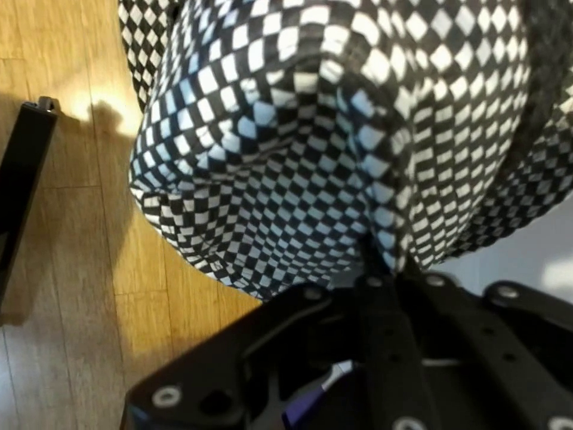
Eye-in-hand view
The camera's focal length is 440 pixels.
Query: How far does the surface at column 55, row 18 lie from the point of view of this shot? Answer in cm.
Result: 111.1 cm.
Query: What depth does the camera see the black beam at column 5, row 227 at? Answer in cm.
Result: 101.3 cm.
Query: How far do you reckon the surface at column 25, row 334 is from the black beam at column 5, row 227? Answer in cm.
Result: 38.0 cm.
